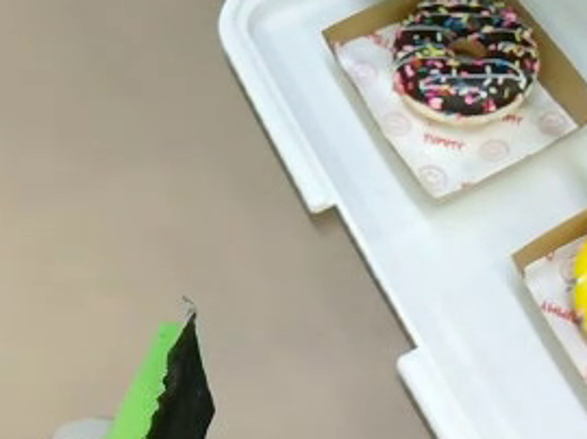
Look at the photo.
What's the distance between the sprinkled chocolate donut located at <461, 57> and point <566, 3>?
approx. 117 mm
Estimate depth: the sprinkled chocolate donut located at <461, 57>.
approx. 472 mm
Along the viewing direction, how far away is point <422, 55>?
approx. 475 mm
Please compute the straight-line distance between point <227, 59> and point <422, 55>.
approx. 140 mm
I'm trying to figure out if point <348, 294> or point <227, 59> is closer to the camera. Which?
point <348, 294>
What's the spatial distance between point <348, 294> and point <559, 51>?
approx. 201 mm
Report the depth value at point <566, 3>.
approx. 523 mm
